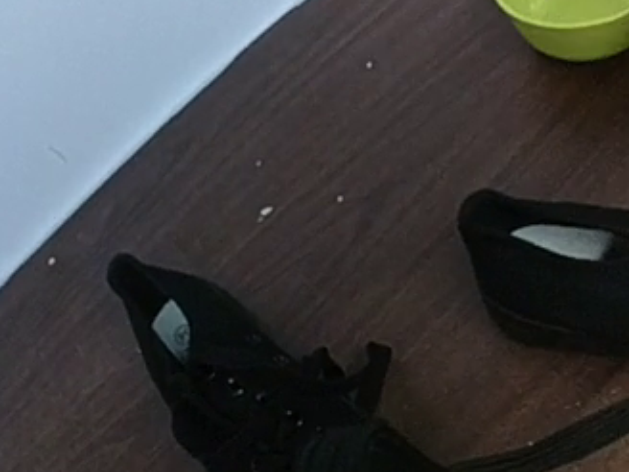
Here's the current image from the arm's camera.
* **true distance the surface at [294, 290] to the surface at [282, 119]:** 15 cm.
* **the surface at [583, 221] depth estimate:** 28 cm.
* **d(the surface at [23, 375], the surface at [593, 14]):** 49 cm.
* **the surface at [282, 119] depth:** 48 cm.
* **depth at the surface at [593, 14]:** 38 cm.
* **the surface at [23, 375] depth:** 46 cm.
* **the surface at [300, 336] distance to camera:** 37 cm.
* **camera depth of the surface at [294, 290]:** 39 cm.
